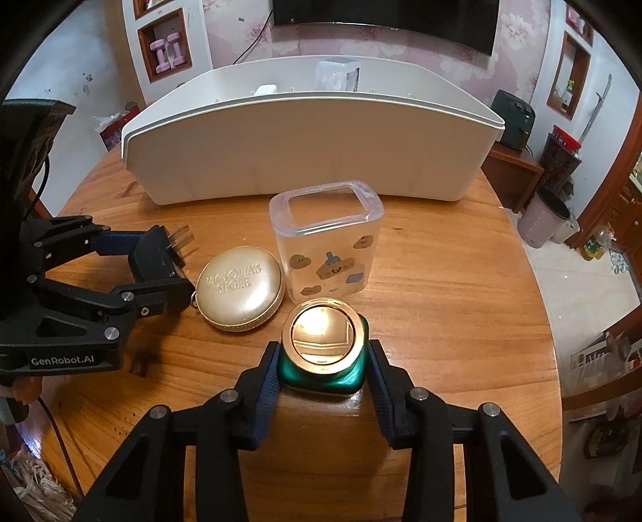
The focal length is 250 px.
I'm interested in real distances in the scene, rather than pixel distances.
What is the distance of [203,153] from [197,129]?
0.020 meters

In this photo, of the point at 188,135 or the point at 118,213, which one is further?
the point at 118,213

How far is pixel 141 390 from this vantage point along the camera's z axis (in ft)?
0.359

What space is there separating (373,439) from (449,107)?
19.1 centimetres

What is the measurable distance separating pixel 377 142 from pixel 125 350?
8.46 inches

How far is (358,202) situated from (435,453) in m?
0.096

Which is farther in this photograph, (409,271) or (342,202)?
(409,271)

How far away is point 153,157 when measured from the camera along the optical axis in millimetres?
135

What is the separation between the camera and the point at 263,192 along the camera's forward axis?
18.0cm

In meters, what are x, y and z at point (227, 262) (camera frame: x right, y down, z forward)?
(-0.055, -0.012, 0.133)

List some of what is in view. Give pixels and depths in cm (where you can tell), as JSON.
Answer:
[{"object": "gold round case", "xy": [240, 287], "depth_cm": 12.5}, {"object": "long white bin", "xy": [313, 148], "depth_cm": 14.5}, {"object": "wooden table", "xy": [461, 321], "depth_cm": 13.2}, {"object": "clear plastic cup", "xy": [327, 240]}, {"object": "gold cap", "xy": [323, 353], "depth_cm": 8.3}]

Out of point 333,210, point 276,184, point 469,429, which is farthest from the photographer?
point 276,184

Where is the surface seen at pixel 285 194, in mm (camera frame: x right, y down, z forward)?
(-17, -39, 102)

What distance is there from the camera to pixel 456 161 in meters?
0.142

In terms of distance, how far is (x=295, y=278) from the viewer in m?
0.116

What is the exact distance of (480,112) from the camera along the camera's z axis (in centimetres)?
13.6

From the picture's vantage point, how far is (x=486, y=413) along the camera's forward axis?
0.059 metres

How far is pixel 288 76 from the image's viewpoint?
25.6cm
